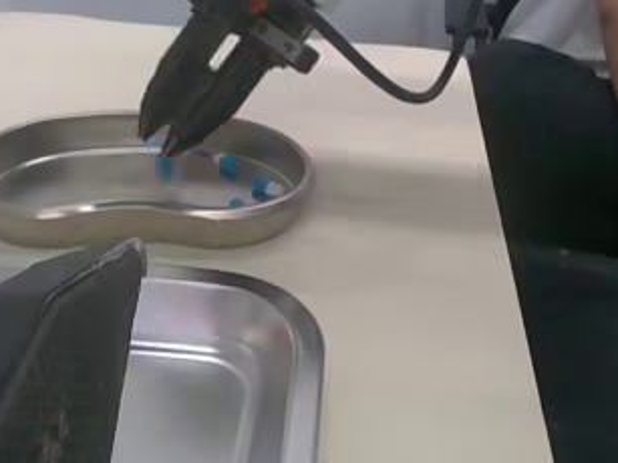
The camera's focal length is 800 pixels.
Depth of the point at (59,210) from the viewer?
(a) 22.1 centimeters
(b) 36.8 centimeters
b
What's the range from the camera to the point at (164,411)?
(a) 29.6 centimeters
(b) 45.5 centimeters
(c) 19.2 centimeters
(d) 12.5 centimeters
a
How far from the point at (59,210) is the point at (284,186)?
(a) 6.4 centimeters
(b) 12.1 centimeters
b
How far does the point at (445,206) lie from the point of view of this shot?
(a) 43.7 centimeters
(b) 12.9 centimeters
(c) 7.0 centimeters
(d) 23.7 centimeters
a
